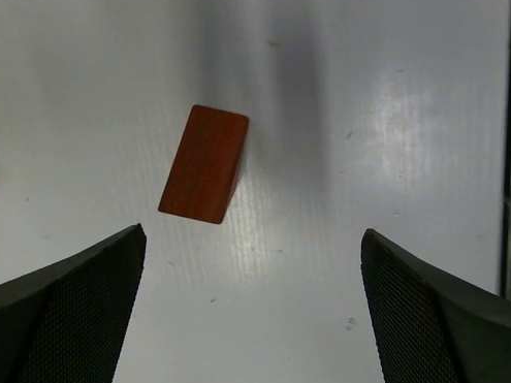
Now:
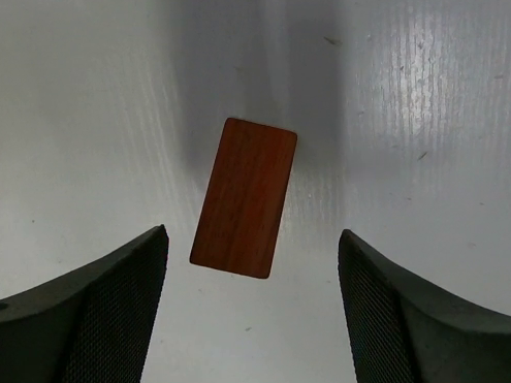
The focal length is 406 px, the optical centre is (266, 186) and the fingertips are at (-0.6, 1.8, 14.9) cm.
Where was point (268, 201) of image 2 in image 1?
[223, 166]
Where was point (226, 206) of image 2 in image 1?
[190, 169]
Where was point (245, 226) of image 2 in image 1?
[204, 183]
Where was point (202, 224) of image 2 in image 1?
[170, 181]
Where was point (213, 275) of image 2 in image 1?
[181, 241]
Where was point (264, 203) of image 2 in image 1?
[220, 168]
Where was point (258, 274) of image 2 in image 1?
[214, 219]
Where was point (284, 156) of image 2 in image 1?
[237, 134]
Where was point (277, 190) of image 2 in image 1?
[230, 158]
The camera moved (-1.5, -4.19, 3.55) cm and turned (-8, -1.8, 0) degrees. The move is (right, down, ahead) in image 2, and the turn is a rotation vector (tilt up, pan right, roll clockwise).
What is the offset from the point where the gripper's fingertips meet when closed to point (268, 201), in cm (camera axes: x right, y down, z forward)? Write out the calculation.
Same point in image 1: (223, 166)
Lens distortion: small
Without the rotation = (223, 166) rotated by (8, 1.8, 0) degrees = (235, 109)
Shift in y = 109 − 201 = -92 px
Pixels from centre = 109 − 186 = -77 px
Depth = (focal length × move down − pixels from centre × move ahead) / shift = (406 × (-4.19) − (-77) × 3.55) / (-92) = (-1701.14 − (-273.35)) / (-92) = -1427.79 / (-92) = 15.5 cm
Right of the camera = (x − centre x) × depth / focal length = (268 − 266) × 15.5 / 406 = 0.1 cm
Down from the camera = (y − centre y) × depth / focal length = (201 − 186) × 15.5 / 406 = 0.6 cm
Offset = (right, down, depth) − fingertips = (0.1, 0.6, 15.5) − (-0.6, 1.8, 14.9) = (0.7, -1.2, 0.6) cm
Between the fingers? maybe
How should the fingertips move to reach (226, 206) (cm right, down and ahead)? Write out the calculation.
Same point in image 1: (190, 169)
Lens distortion: small
Without the rotation = (190, 169) rotated by (8, 1.8, 0) degrees = (202, 112)
Shift in y = 112 − 206 = -94 px
Pixels from centre = 112 − 186 = -74 px
Depth = (focal length × move down − pixels from centre × move ahead) / shift = (406 × (-4.19) − (-74) × 3.55) / (-94) = (-1701.14 − (-262.7)) / (-94) = -1438.44 / (-94) = 15.3 cm
Right of the camera = (x − centre x) × depth / focal length = (226 − 266) × 15.3 / 406 = -1.5 cm
Down from the camera = (y − centre y) × depth / focal length = (206 − 186) × 15.3 / 406 = 0.8 cm
Offset = (right, down, depth) − fingertips = (-1.5, 0.8, 15.3) − (-0.6, 1.8, 14.9) = (-0.9, -1.0, 0.4) cm
Between the fingers? maybe
